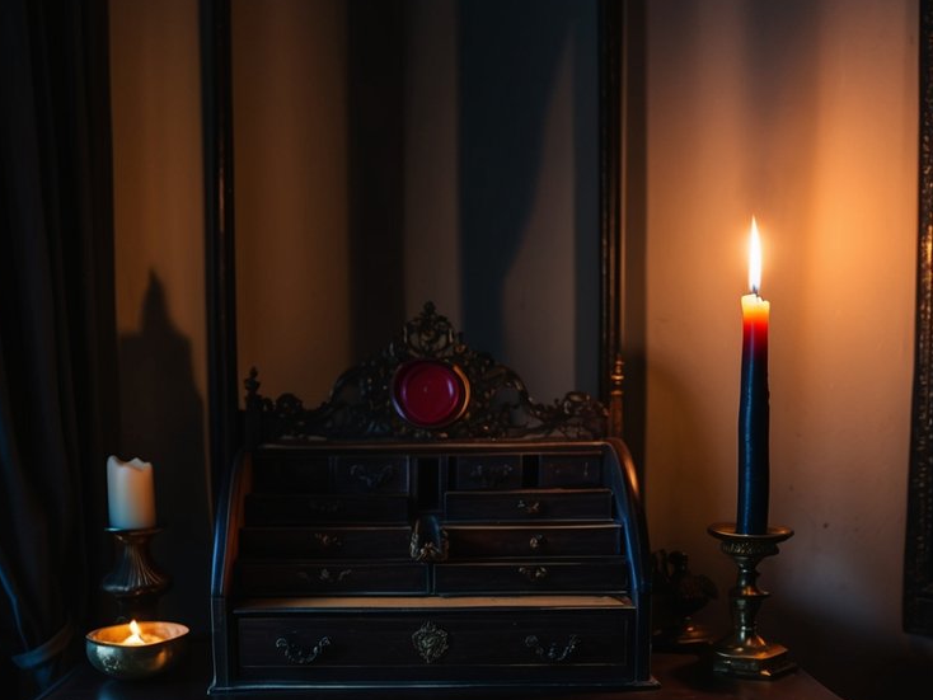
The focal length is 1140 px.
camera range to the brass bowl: 31.5 in
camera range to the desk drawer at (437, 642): 30.9 in
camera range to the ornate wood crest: 34.9 in
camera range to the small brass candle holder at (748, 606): 32.9 in
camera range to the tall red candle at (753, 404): 32.7 in
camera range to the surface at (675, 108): 39.8 in
